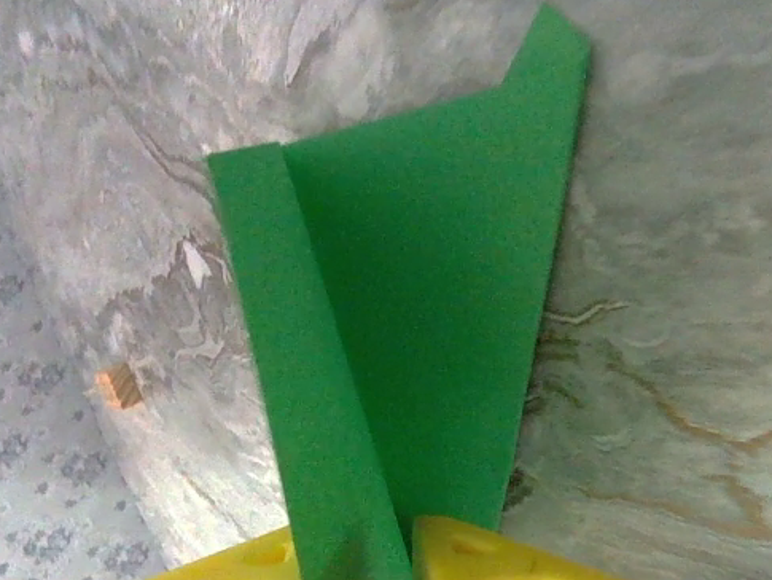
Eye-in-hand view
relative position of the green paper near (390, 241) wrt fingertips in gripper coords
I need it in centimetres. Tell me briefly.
0.4 centimeters to the right, 3.6 centimeters up and 3.8 centimeters forward to get there.
